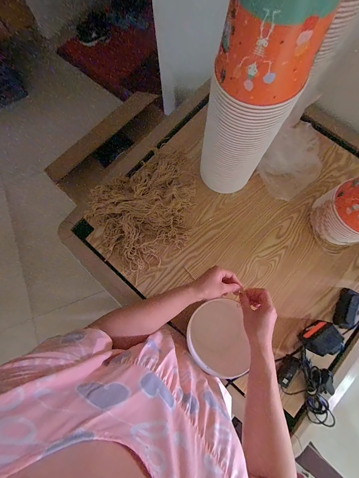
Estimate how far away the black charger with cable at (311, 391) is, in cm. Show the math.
Edges: (282, 360), (335, 420)
True size ≈ 20.6 cm
Size in pixels = √((335 - 282)² + (420 - 360)²) = 80 px
Focal length ≈ 210 px
Depth = focal length × true size / size in pixels = 210 × 20.6 / 80 = 54.1 cm
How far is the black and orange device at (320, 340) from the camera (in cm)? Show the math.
Edges: (311, 323), (336, 354)
True size ≈ 10.3 cm
Size in pixels = √((336 - 311)² + (354 - 323)²) = 40 px
Depth = focal length × true size / size in pixels = 210 × 10.3 / 40 = 54.1 cm
